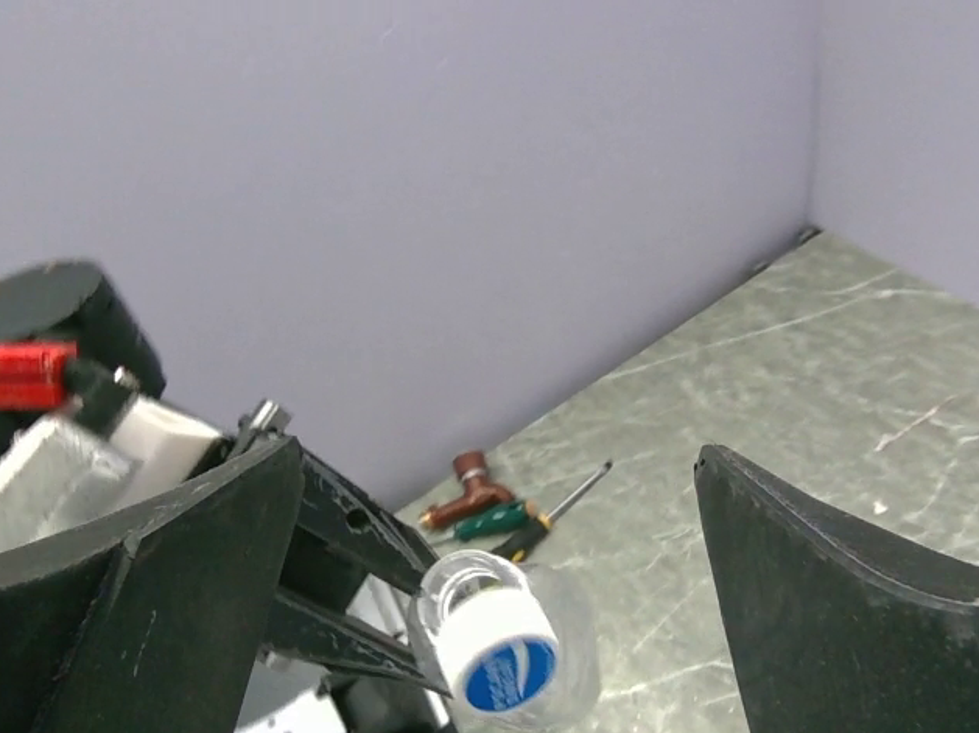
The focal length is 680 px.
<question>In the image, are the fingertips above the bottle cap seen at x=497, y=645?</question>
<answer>Yes.</answer>
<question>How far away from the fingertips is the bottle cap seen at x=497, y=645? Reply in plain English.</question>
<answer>The bottle cap seen at x=497, y=645 is located 0.062 m from the end effector's fingertips.</answer>
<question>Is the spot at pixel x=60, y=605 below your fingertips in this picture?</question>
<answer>Yes.</answer>
